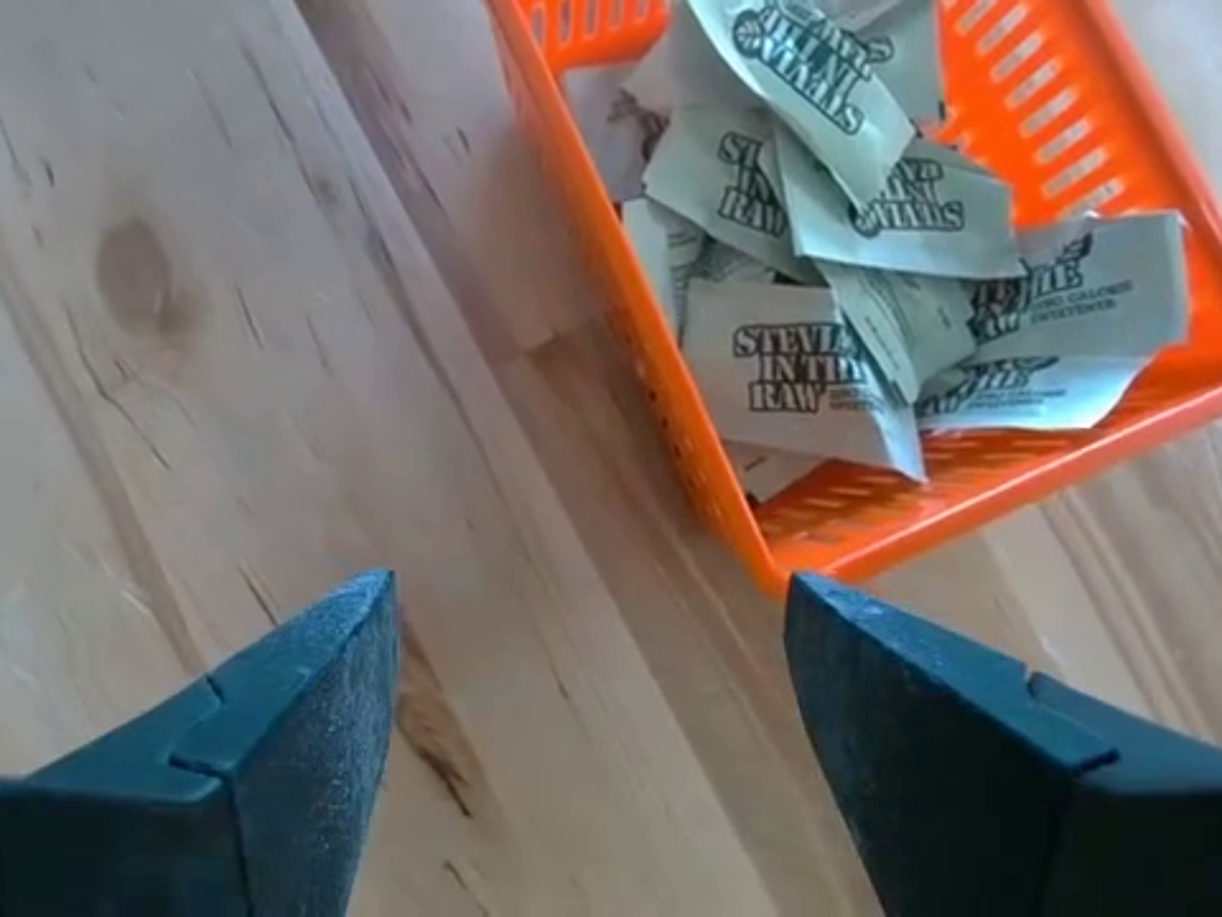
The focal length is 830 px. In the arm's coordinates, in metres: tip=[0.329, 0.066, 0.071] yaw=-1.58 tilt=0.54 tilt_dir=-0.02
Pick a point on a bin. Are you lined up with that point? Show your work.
Bin: pixel (1022, 459)
Spot straight below the gripper: (565, 606)
Gap right in the picture ≈ 0.083 m
Gap up in the picture ≈ 0.027 m
Picture right, in the arm's axes = (cos(yaw), sin(yaw)) = (cos(-1.58), sin(-1.58)) = (-0.009, -1.000)
Picture up, in the arm's axes = (-sin(yaw), cos(yaw)) = (1.000, -0.009)
Move = gap right × picture right + gap up × picture up = 0.083 × (-0.009, -1.000) + 0.027 × (1.000, -0.009) = (0.026, -0.083) m
New position = tip + move = (0.329, 0.066) + (0.026, -0.083) = (0.355, -0.017) m
Length of the move = √(0.026² + (-0.083)²) = 0.087 m
Lined up (within 0.02 m)? 0.087 ≥ 0.02, so no
